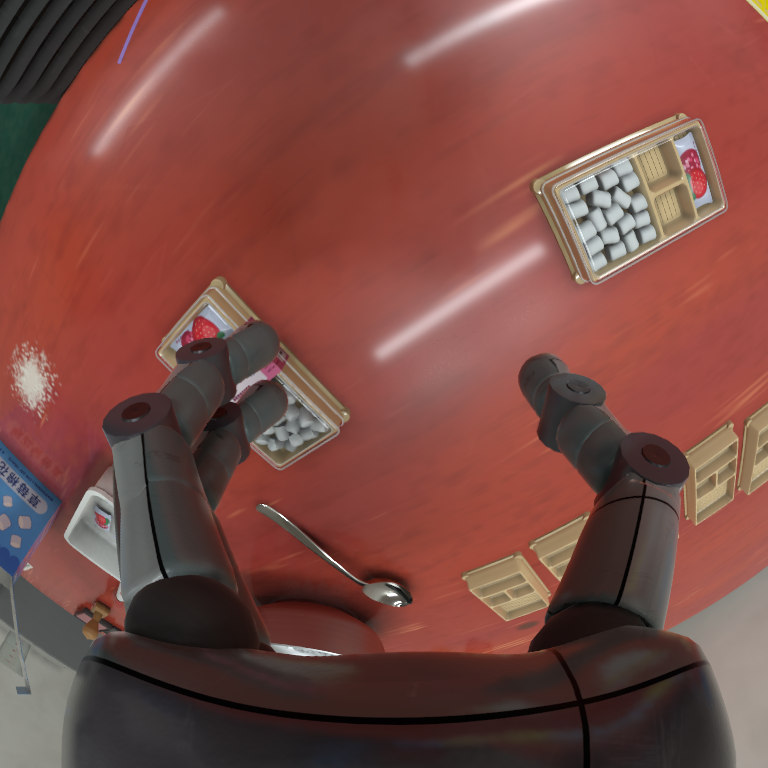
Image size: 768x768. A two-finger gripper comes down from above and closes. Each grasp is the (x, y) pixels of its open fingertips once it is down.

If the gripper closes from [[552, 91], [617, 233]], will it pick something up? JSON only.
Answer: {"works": false, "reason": "finger_hits_object"}

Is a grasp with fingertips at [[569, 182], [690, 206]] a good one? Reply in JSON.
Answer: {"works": false, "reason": "too_narrow"}

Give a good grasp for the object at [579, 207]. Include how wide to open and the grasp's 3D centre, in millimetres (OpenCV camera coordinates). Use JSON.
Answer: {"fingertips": [[607, 124], [657, 257]], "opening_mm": 82, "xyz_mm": [137, -103, 156]}

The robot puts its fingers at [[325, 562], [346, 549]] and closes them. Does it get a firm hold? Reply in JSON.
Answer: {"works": true}

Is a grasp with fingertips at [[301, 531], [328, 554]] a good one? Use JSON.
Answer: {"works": false, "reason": "too_narrow"}

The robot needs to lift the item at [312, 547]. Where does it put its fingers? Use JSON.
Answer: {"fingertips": [[319, 559], [351, 552]]}

